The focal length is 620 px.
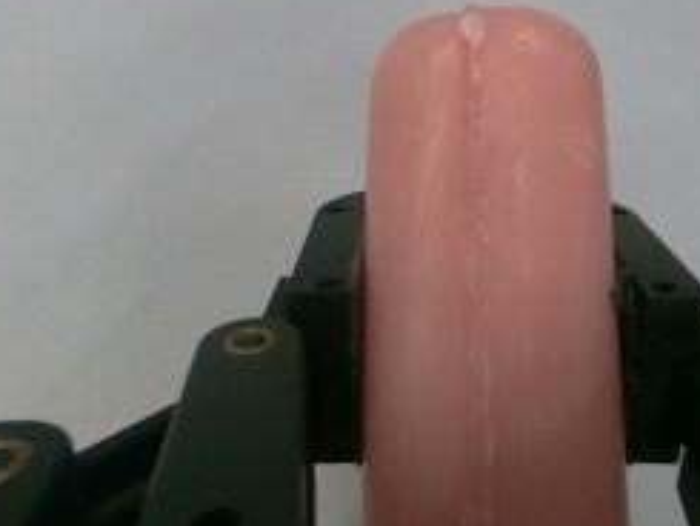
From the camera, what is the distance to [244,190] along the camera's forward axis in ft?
0.539

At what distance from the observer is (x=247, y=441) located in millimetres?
62

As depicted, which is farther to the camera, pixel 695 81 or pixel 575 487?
pixel 695 81

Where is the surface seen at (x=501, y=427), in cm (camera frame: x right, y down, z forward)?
(1.8, 2.0, 7.3)

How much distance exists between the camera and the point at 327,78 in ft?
0.557

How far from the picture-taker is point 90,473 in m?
0.071

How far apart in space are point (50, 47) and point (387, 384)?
153 millimetres

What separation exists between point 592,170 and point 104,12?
154 millimetres

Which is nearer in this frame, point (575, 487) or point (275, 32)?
point (575, 487)

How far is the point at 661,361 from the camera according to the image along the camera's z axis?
75 millimetres

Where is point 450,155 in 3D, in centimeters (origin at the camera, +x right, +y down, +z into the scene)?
(1.3, -1.4, 8.2)

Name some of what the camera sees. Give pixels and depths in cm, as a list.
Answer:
- pink sausage [484,304]: 7.7 cm

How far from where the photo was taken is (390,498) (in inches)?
3.06

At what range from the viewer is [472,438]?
7.4 cm

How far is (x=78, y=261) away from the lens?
164 mm

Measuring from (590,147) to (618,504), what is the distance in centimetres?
4.7

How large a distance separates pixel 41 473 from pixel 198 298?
9.7 centimetres
